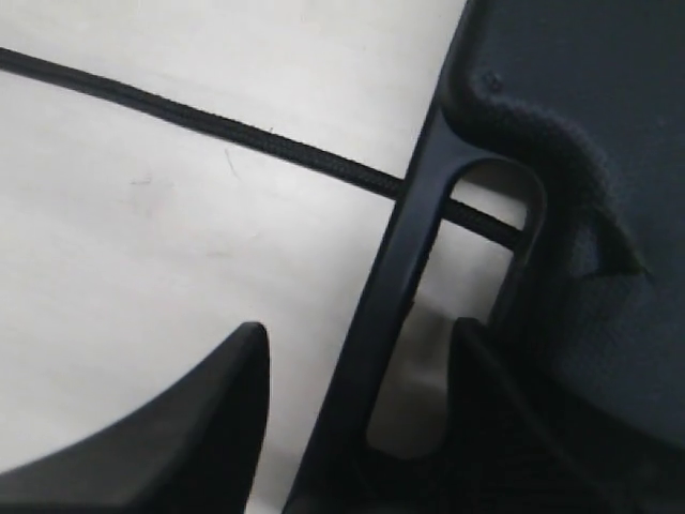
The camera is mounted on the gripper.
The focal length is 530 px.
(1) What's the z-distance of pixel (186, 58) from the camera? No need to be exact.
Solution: Approximately 0.20 m.
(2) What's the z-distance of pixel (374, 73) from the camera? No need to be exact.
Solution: Approximately 0.19 m.
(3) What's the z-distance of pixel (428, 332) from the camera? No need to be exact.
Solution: Approximately 0.18 m.
